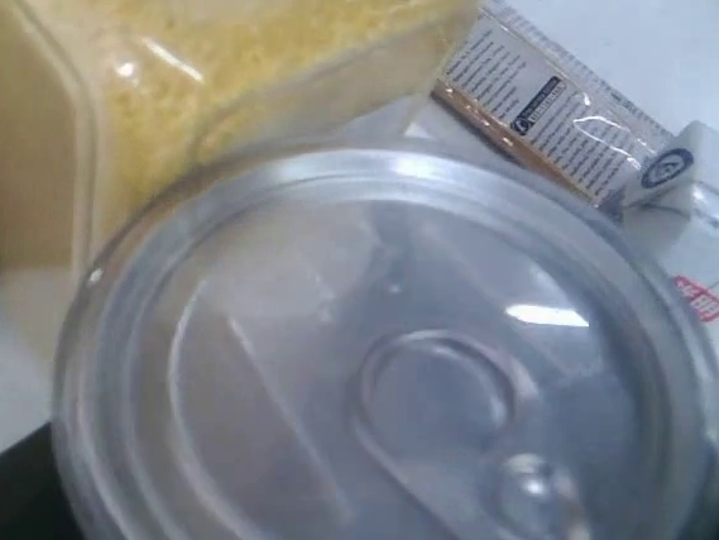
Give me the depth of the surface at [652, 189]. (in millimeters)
169 mm.
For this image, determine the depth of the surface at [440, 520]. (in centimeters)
6.8 cm.
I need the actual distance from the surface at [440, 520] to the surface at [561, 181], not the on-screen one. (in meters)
0.241 m.
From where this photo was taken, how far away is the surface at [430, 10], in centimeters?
10.5 cm.
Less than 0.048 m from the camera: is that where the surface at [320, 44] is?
No.
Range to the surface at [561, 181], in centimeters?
28.4 cm.
